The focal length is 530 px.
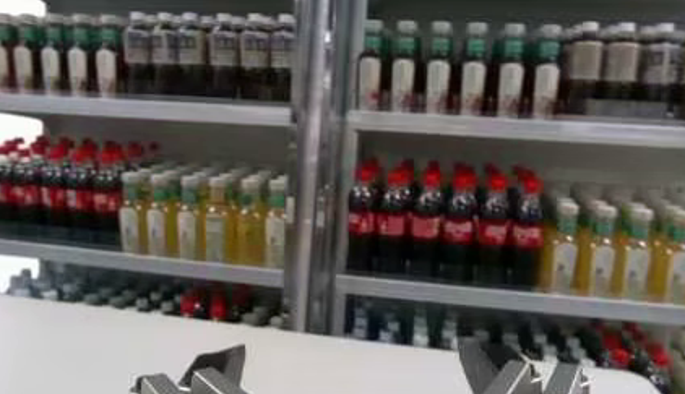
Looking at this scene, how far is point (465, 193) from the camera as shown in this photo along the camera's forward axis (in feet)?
3.716

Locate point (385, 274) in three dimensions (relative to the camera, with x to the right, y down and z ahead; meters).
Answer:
(0.095, 0.173, 1.164)

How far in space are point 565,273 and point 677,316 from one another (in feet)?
0.735

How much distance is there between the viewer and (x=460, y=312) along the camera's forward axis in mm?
1327

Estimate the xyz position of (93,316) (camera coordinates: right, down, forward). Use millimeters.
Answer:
(-321, 155, 673)

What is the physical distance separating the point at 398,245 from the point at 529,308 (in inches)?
11.93

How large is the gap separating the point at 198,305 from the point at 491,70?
0.857 m

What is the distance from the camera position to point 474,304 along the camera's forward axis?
1.108m

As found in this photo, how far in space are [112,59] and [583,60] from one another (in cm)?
103.7

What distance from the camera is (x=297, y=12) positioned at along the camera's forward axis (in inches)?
40.86

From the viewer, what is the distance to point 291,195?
107.0cm

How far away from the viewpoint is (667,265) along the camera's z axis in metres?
1.041

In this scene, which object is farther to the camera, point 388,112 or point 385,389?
point 388,112

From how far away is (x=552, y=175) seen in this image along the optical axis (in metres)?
1.383

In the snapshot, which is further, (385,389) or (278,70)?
(278,70)

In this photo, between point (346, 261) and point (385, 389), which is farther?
point (346, 261)

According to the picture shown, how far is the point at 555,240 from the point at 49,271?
1356 mm

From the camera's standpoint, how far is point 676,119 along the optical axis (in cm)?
109.1

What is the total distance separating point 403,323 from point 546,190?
46.9 centimetres

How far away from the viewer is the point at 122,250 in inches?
49.81

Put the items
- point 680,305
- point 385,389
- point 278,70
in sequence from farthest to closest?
1. point 278,70
2. point 680,305
3. point 385,389

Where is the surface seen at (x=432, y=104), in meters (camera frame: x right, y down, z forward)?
(0.192, -0.195, 1.151)

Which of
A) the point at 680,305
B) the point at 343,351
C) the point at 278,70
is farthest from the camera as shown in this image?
the point at 278,70
